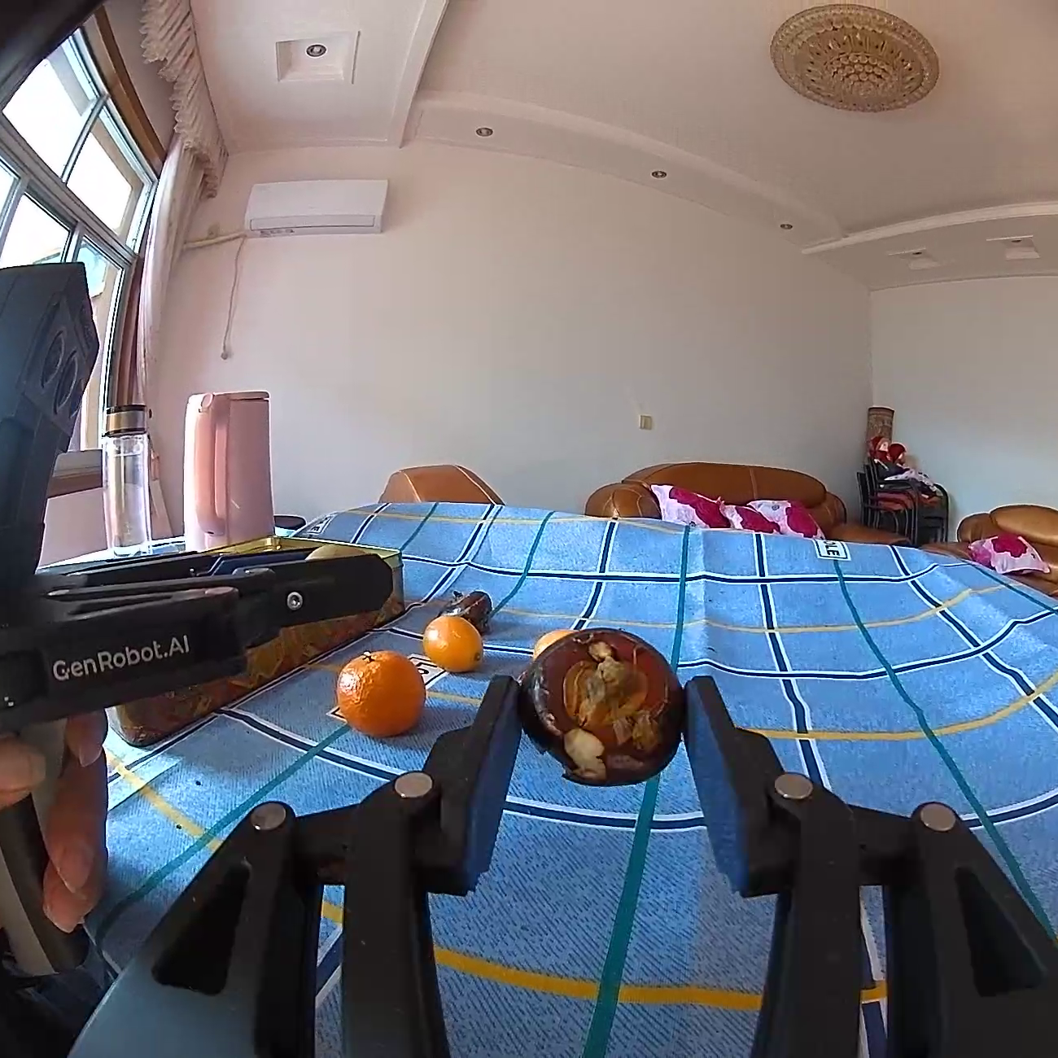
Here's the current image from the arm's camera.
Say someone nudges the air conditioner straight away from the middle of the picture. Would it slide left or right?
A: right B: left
B

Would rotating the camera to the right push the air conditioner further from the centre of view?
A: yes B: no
A

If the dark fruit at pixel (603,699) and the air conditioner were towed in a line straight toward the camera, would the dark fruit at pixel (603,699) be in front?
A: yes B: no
A

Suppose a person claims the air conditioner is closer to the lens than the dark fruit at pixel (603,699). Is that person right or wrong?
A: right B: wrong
B

